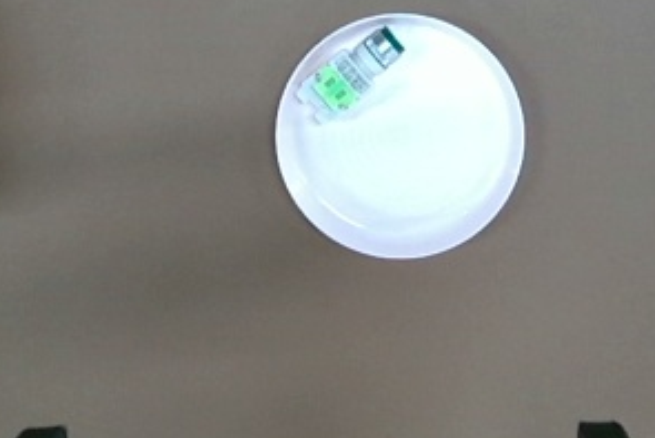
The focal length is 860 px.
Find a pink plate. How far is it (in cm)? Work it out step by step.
Pixel: (431, 192)
Edges: (276, 136), (525, 136)
Apparent span = 525 - 276 = 249 px
Real span: about 18.5 cm
Distance from the camera = focal length * real span / apparent span = 860 * 18.5 / 249 = 63.9 cm
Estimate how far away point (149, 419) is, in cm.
70.5
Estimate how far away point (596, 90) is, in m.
0.64
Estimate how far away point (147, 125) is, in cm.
66.3
